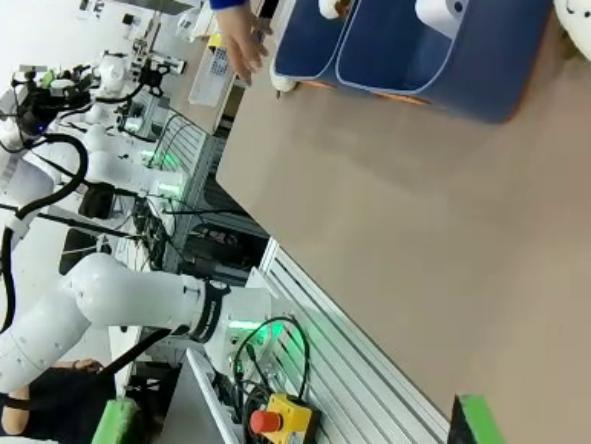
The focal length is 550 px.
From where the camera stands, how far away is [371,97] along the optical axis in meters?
0.695

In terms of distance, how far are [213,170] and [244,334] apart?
1321 mm

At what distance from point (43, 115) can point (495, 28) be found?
35.79 inches

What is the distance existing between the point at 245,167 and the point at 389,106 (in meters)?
0.452

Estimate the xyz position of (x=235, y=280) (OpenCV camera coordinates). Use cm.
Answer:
(-26.4, 25.6, 239.8)

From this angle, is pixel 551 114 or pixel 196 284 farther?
pixel 196 284

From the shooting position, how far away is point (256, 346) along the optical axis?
1.041m

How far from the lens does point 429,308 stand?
49.6 cm

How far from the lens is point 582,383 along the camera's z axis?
331mm

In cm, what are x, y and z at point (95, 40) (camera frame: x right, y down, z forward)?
(-144.4, -134.7, 373.5)

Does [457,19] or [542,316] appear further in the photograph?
[457,19]

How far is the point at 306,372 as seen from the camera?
914 millimetres

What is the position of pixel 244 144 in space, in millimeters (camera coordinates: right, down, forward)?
(-101, -154, 1091)

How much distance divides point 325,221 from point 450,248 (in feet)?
0.818

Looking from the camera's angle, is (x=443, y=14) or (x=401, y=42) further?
(x=401, y=42)

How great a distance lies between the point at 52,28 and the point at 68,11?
165 millimetres

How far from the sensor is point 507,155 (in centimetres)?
45.8

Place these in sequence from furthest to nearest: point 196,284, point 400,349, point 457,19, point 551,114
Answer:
point 196,284, point 400,349, point 457,19, point 551,114

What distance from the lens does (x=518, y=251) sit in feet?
1.378

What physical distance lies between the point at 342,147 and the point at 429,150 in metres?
0.187

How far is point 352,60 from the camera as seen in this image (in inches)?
23.35

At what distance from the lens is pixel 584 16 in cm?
35.7

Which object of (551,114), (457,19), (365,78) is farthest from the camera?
(365,78)
